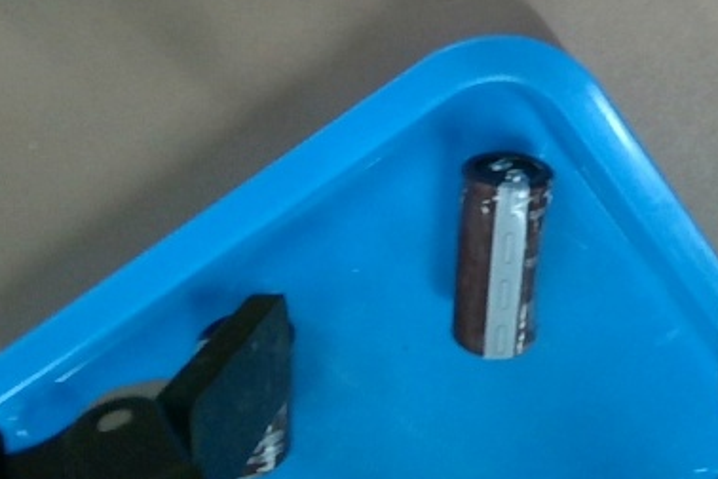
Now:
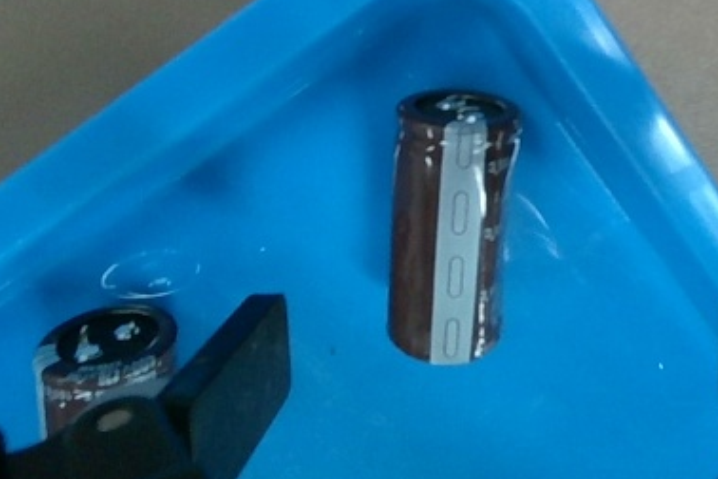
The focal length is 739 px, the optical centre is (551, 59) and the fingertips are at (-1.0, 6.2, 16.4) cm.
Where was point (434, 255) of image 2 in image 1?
[488, 279]
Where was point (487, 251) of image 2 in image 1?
[527, 276]
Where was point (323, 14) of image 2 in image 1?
[412, 109]
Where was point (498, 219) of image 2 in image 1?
[536, 251]
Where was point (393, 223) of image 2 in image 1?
[457, 251]
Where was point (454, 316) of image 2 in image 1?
[503, 323]
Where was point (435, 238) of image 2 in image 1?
[489, 266]
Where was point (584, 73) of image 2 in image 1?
[598, 146]
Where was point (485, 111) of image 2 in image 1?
[527, 172]
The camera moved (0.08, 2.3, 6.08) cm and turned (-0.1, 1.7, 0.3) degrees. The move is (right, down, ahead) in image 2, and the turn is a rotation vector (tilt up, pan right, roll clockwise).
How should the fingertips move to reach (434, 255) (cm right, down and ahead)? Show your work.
Match in image 1: (488, 279)
Lens distortion: small
Corrected for the turn = (488, 279) rotated by (0.1, -1.7, -0.3) degrees = (467, 279)
Parallax in x = 467 - 434 = 33 px
Pixels from centre = 467 - 551 = -84 px
Depth = (focal length * move right - pixels from centre * move ahead) / parallax = (739 * 0.08 - (-84) * 6.08) / 33 = (59.12 - (-510.72)) / 33 = 569.84 / 33 = 17.3 cm
Right of the camera = (x - centre x) * depth / focal length = (434 - 551) * 17.3 / 739 = -2.7 cm
Down from the camera = (y - centre y) * depth / focal length = (255 - 59) * 17.3 / 739 = 4.6 cm
From the fingertips = (right, down, depth) - fingertips = (-2.7, 4.6, 17.3) - (-1.0, 6.2, 16.4) = (-1.7, -1.6, 0.9) cm
Would the fingertips close on that exact spot? maybe
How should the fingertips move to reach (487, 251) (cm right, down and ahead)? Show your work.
Match in image 1: (527, 276)
Lens distortion: small
Corrected for the turn = (527, 276) rotated by (0.1, -1.7, -0.3) degrees = (506, 275)
Parallax in y = 275 - 251 = 24 px
Pixels from centre = 275 - 59 = 216 px
Depth = (focal length * move down - pixels from centre * move ahead) / parallax = (739 * 2.3 - 216 * 6.08) / 24 = (1699.7 - 1313.28) / 24 = 386.42 / 24 = 16.1 cm
Right of the camera = (x - centre x) * depth / focal length = (487 - 551) * 16.1 / 739 = -1.4 cm
Down from the camera = (y - centre y) * depth / focal length = (251 - 59) * 16.1 / 739 = 4.2 cm
From the fingertips = (right, down, depth) - fingertips = (-1.4, 4.2, 16.1) - (-1.0, 6.2, 16.4) = (-0.4, -2.0, -0.3) cm
Would the fingertips close on that exact spot? no
